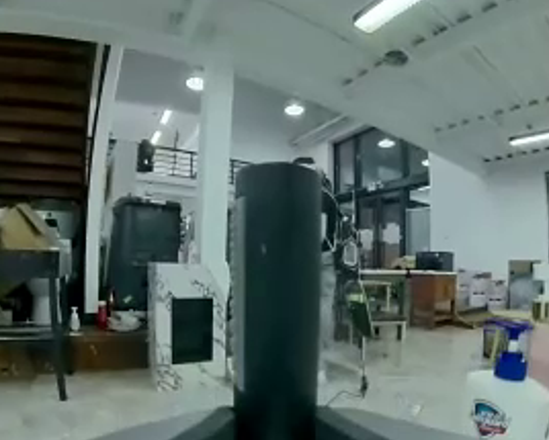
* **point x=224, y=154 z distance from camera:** 248 centimeters
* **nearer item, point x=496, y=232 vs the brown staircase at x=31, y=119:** the brown staircase at x=31, y=119
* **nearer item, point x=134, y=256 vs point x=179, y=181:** point x=134, y=256
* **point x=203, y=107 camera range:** 252 centimeters
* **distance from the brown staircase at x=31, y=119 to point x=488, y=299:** 666 centimeters
